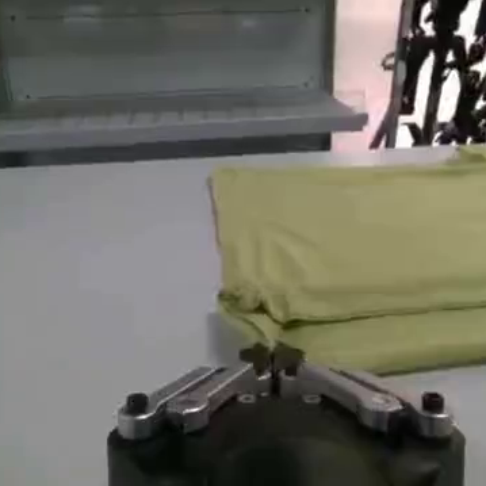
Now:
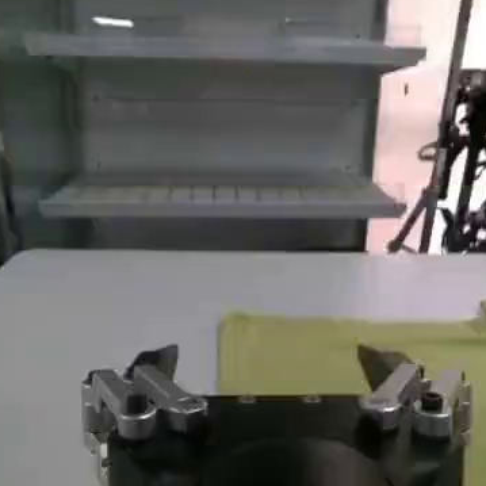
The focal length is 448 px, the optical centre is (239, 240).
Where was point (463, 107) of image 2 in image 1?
[428, 4]
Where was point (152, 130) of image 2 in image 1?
[83, 53]
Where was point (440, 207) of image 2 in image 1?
[405, 123]
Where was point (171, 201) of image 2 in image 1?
[105, 127]
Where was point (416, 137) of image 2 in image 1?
[379, 45]
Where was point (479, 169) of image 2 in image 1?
[447, 72]
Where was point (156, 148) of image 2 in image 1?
[91, 74]
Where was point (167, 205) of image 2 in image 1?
[100, 132]
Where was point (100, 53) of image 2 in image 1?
out of view
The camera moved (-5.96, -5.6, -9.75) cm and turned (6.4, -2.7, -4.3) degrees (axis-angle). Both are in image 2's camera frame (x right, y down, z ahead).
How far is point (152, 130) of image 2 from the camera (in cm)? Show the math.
In image 1: (83, 53)
Lens distortion: small
Without the rotation = (83, 53) rotated by (-6.4, 2.7, 4.3) degrees = (124, 102)
Disparity in x = 124 - 152 = -28 px
Pixels from centre = 124 - 239 = -115 px
Depth = (focal length * move right - pixels from centre * move ahead) / disparity = (448 * (-5.96) - (-115) * (-9.75)) / (-28) = (-2670.08 - 1121.25) / (-28) = -3791.33 / (-28) = 135.4 cm
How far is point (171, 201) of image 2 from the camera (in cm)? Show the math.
In image 1: (105, 127)
Lens distortion: small
Without the rotation = (105, 127) rotated by (-6.4, 2.7, 4.3) degrees = (137, 171)
Disparity in x = 137 - 171 = -34 px
Pixels from centre = 137 - 239 = -102 px
Depth = (focal length * move right - pixels from centre * move ahead) / disparity = (448 * (-5.96) - (-102) * (-9.75)) / (-34) = (-2670.08 - 994.5) / (-34) = -3664.58 / (-34) = 107.8 cm
